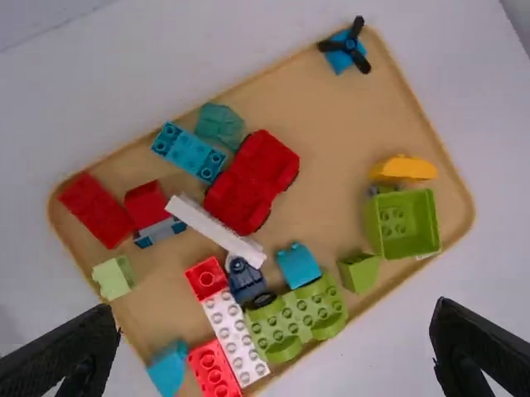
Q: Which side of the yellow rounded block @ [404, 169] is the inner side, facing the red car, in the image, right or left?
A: left
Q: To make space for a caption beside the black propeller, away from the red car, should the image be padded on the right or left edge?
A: right
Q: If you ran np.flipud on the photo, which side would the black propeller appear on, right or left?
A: right
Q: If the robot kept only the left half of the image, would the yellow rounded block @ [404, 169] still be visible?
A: no
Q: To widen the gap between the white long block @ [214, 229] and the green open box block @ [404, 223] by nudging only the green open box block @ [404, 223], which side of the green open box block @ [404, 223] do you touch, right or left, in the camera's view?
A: left
